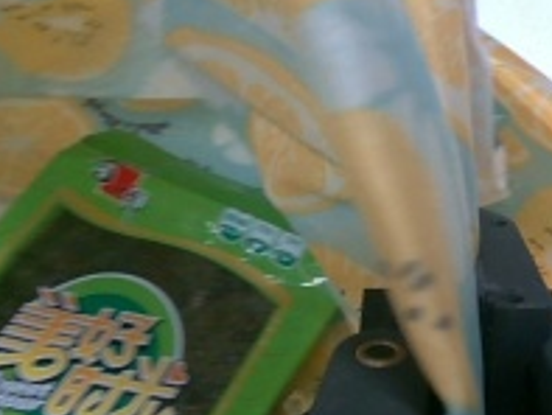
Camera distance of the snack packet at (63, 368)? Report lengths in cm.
18.0 cm

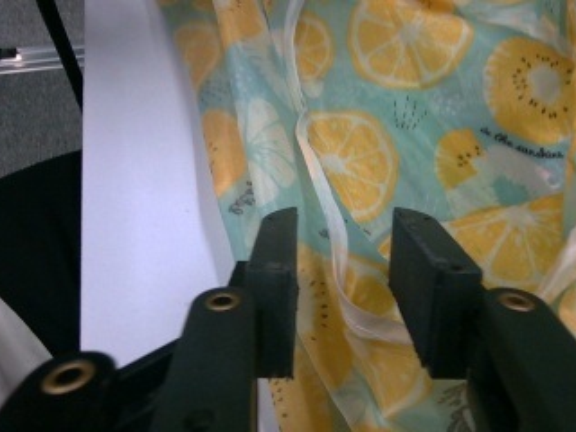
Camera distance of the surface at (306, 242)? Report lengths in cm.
11.0 cm

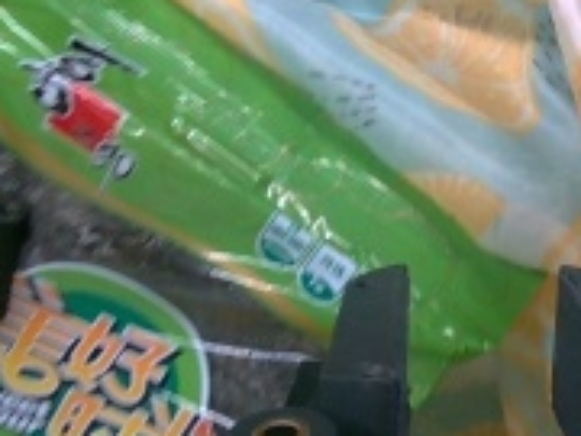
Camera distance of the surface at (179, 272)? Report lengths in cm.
14.5 cm

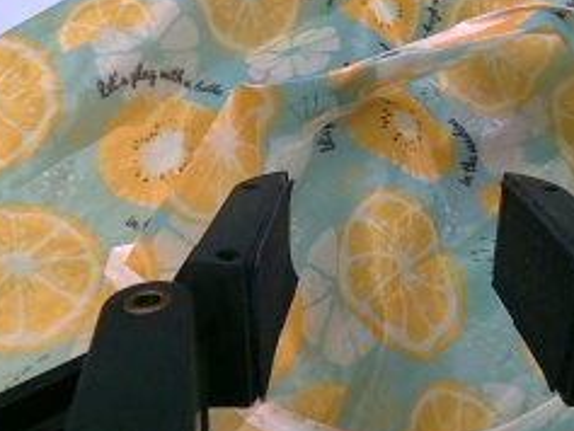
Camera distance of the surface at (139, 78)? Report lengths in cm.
20.3 cm

